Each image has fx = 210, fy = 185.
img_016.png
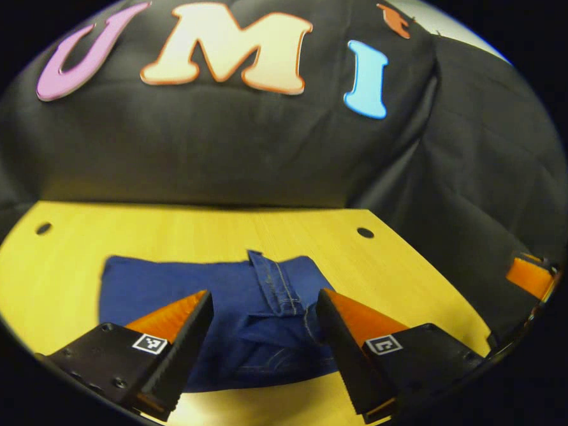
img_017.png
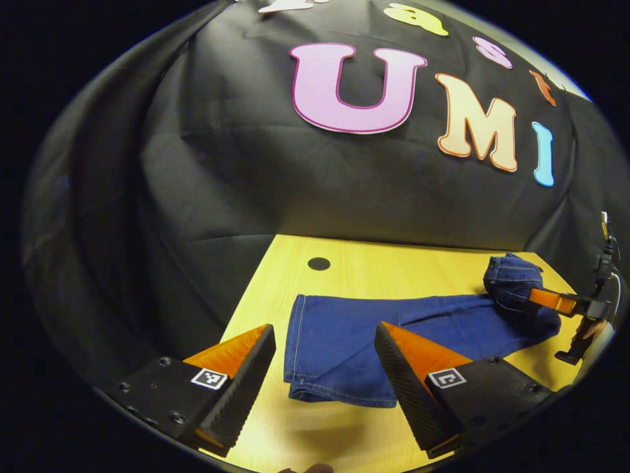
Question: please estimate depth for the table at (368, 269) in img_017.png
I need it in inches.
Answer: about 18.7 inches

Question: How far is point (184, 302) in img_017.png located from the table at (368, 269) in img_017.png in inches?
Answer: about 25.7 inches

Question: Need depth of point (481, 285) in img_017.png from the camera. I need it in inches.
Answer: about 15.8 inches

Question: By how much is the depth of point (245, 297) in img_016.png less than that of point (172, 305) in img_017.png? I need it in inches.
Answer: 13.2 inches

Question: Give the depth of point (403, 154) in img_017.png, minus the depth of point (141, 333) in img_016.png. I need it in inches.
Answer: 14.6 inches

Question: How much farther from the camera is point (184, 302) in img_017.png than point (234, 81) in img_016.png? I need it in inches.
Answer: 12.5 inches

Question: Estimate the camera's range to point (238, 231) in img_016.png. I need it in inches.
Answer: about 16.5 inches

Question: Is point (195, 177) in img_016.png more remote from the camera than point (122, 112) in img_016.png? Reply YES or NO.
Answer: YES

